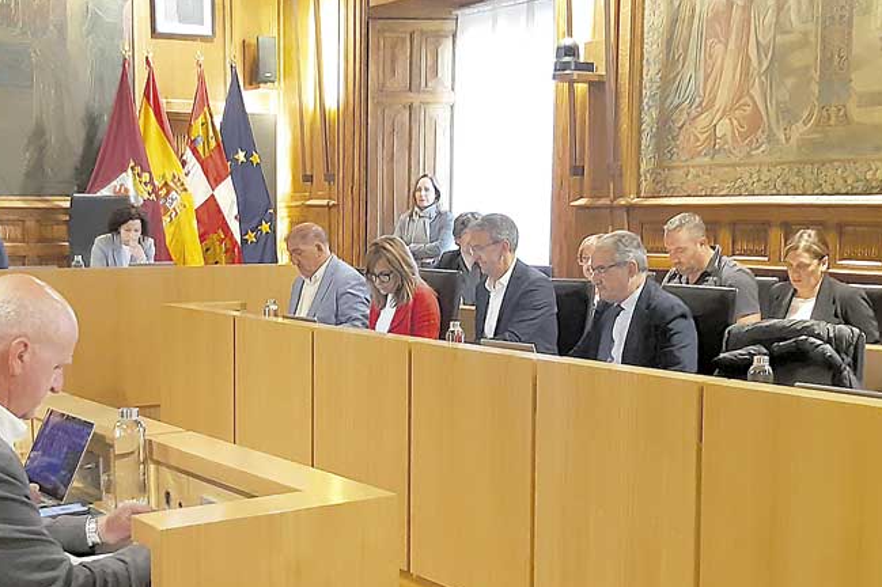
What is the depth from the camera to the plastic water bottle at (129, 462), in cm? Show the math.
Edge pixels: (127, 407), (127, 503)
True size across the line of sight ≈ 22.4 cm
Apparent size = 503 - 407 = 96 px
Focal length ≈ 1340 px
Distance from the camera = focal length × true size / apparent size = 1340 × 22.4 / 96 = 312.7 cm
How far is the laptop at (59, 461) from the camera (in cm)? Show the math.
Edge pixels: (77, 416), (43, 496)
True size across the line of sight ≈ 20.0 cm
Apparent size = √((77 - 43)² + (496 - 416)²) = 87 px
Distance from the camera = focal length × true size / apparent size = 1340 × 20.0 / 87 = 308.0 cm
